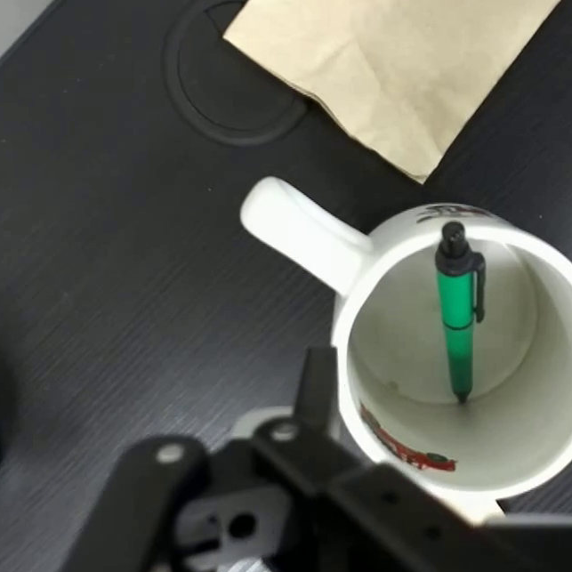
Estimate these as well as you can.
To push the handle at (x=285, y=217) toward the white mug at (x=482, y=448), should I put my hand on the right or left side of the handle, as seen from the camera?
left
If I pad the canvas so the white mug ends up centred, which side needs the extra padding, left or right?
right
